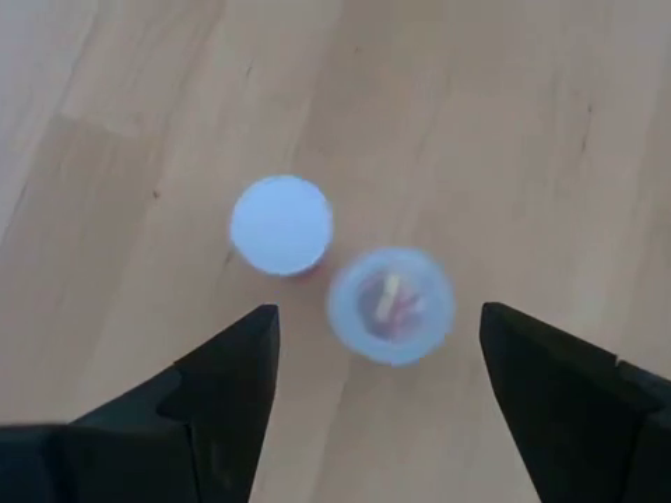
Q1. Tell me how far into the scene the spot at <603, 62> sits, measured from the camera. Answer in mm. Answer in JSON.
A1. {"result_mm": 193}

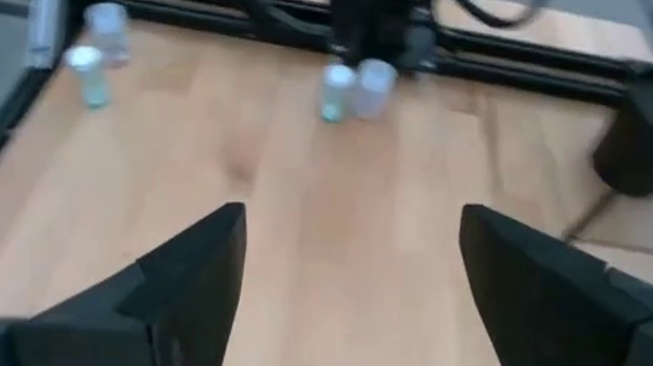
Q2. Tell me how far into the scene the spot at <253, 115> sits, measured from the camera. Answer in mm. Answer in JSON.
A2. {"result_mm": 501}

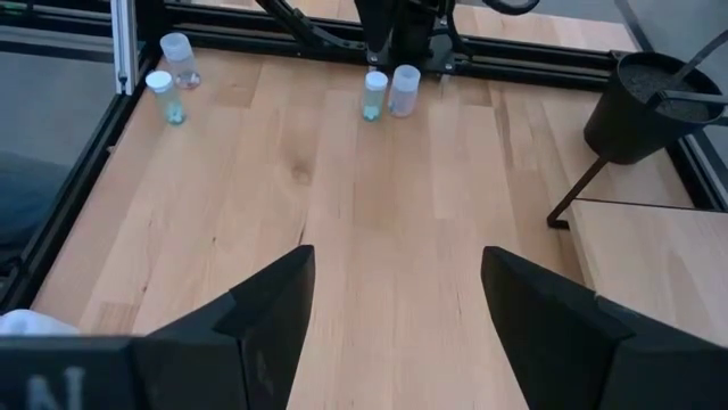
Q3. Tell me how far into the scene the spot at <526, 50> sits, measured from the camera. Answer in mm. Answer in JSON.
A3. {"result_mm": 567}

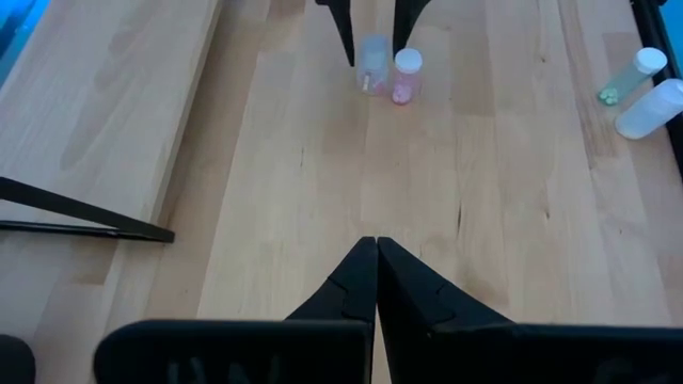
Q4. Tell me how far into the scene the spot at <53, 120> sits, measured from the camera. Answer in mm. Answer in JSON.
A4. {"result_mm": 337}

